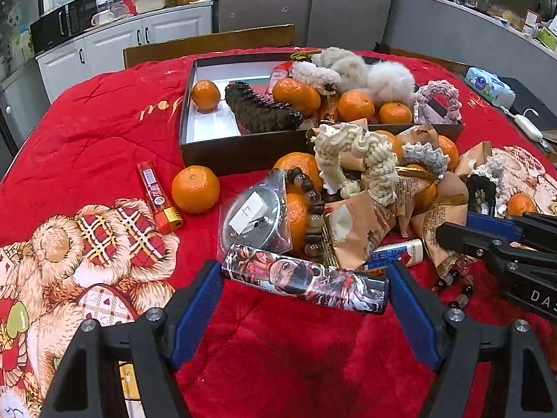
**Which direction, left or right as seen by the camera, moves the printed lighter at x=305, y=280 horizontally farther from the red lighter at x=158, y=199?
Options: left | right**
right

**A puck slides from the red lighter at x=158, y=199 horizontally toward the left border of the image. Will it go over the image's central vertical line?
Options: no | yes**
no

